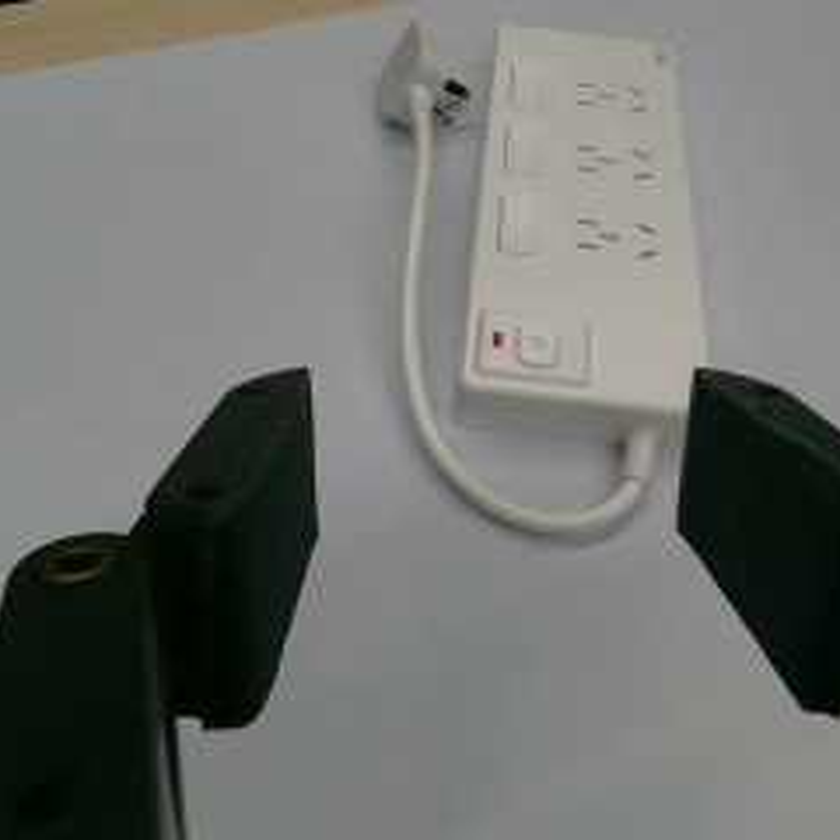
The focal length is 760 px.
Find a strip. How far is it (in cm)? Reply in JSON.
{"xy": [593, 225], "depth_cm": 29.3}
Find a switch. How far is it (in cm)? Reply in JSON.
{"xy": [537, 344], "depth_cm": 25.8}
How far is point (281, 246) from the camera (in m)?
0.310
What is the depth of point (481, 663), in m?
0.226
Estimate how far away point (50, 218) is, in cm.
30.8
